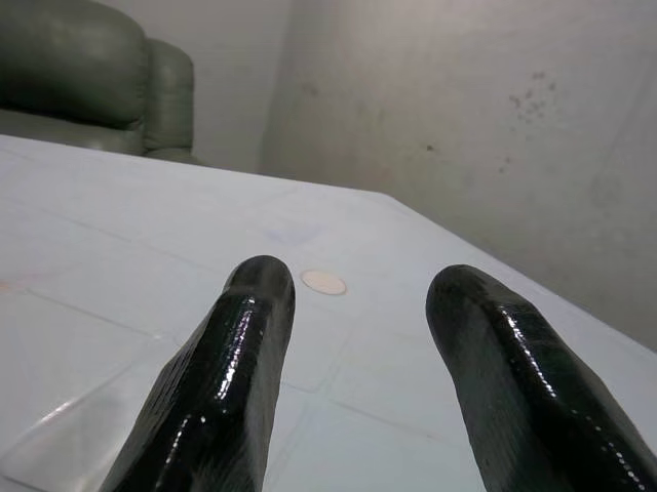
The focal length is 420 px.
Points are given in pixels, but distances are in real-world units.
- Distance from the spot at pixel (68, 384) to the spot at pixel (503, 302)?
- 24.4 cm
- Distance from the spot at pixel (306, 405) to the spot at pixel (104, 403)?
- 11.8 cm
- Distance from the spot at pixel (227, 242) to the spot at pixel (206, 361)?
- 40.8 cm
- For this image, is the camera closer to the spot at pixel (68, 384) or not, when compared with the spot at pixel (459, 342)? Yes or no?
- No
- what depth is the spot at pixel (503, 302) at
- 7.7 cm
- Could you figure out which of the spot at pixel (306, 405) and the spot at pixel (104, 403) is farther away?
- The spot at pixel (306, 405)
